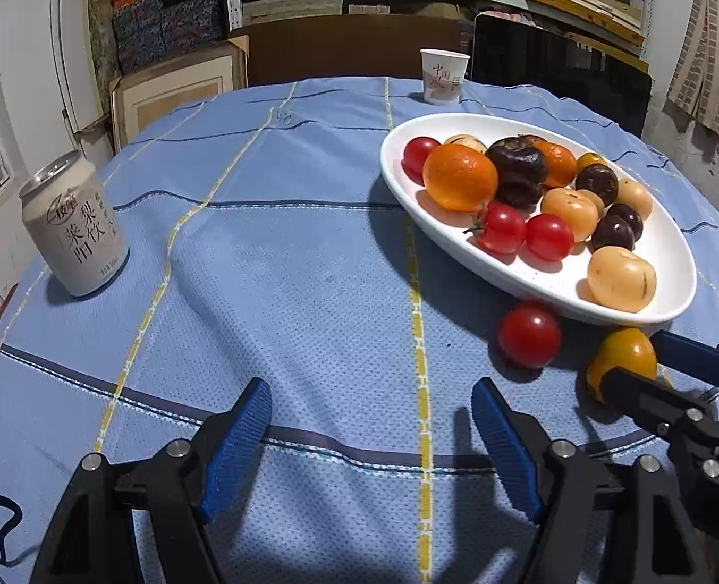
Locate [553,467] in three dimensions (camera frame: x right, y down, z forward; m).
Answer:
(0.049, 0.044, 0.064)

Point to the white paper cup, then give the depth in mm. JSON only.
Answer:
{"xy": [442, 76], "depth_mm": 379}

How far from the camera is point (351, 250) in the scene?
19.4 cm

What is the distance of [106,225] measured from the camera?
0.556 ft

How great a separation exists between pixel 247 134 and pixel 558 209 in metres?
0.332

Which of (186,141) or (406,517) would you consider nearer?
(406,517)

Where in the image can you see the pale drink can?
[75, 226]

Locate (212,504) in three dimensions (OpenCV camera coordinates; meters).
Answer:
(-0.035, 0.049, 0.059)

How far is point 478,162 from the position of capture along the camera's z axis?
17.5 centimetres

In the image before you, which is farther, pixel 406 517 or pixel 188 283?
pixel 188 283

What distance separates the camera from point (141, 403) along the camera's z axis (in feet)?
0.417

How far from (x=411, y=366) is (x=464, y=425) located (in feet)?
0.117

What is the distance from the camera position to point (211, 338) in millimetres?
152

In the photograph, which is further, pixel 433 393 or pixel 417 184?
pixel 417 184

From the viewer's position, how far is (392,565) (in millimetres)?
84

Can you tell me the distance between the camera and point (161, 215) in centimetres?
22.1

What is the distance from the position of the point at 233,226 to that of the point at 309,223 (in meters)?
0.054

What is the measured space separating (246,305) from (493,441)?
0.428 feet

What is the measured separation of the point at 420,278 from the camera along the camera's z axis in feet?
0.585
